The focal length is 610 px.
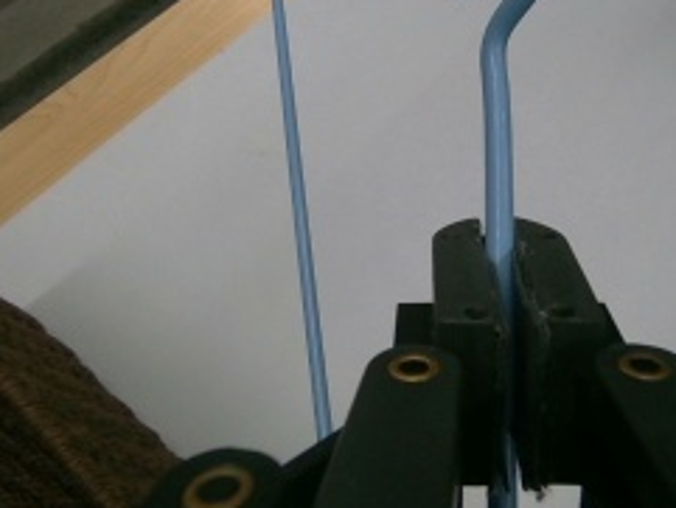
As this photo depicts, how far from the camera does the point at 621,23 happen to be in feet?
1.409

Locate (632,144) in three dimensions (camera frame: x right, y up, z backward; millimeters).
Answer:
(196, 73, -380)

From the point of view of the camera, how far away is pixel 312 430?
33.2cm

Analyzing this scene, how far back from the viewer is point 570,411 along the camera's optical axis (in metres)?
0.073

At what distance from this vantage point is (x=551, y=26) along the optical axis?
43.9cm

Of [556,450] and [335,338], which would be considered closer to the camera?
[556,450]

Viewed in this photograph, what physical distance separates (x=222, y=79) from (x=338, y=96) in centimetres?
8.8

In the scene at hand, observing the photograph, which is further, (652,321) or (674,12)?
(674,12)

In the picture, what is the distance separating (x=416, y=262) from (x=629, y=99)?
194 millimetres

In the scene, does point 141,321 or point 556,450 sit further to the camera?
point 141,321

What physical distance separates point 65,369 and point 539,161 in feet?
0.972

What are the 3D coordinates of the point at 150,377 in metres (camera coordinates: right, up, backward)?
(-0.103, -0.069, -0.362)

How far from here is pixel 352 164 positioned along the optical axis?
408 mm

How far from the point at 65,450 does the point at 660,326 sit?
0.291 metres

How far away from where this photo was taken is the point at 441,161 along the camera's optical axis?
398 millimetres

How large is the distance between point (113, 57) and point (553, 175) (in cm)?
36.2

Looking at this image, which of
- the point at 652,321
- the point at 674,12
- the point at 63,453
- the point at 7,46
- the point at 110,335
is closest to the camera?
the point at 63,453

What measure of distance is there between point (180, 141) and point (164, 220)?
0.206 ft

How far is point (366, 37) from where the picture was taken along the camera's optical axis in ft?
1.514

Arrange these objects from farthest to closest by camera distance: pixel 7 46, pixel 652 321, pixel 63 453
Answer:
pixel 7 46
pixel 652 321
pixel 63 453

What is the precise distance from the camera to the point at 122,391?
36.1 centimetres

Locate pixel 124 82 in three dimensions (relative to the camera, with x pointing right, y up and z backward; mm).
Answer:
(-163, 134, -500)

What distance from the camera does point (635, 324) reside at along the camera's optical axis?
32.5cm
